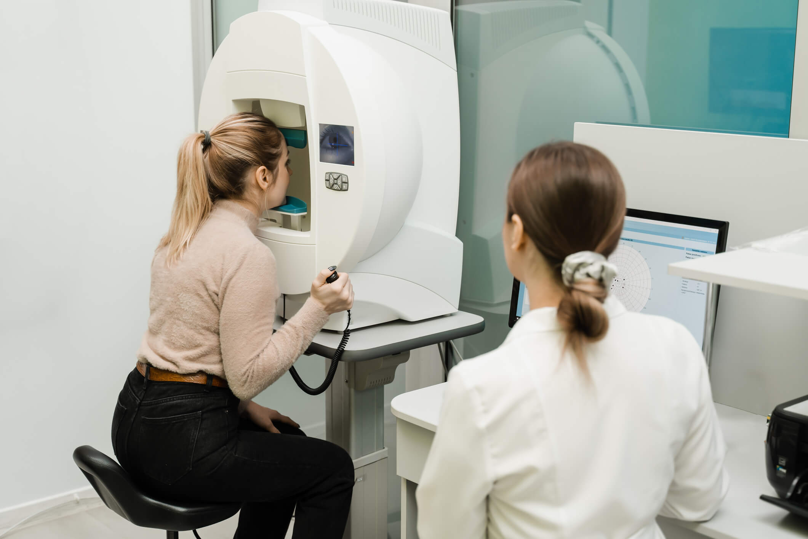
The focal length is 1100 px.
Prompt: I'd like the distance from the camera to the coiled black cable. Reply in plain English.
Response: The z-distance from the camera to the coiled black cable is 8.0 ft.

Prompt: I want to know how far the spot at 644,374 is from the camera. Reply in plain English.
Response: The distance from the camera to the spot at 644,374 is 5.5 ft.

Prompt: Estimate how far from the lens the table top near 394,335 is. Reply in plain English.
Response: The range from the camera to the table top near 394,335 is 8.4 ft.

